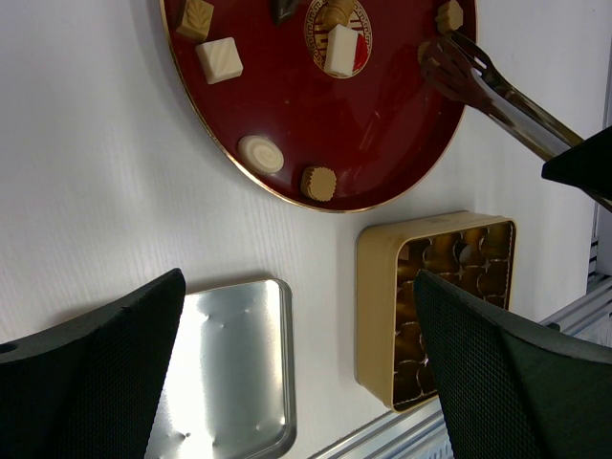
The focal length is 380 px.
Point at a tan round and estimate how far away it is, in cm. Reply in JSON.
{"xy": [317, 183], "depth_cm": 31.3}
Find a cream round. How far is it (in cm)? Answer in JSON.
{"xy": [263, 154], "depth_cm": 29.2}
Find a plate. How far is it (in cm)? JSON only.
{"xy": [316, 115], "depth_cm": 32.2}
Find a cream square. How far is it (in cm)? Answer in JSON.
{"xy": [218, 59], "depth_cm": 26.0}
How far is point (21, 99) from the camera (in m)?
0.223
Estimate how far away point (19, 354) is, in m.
0.070
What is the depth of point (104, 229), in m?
0.258
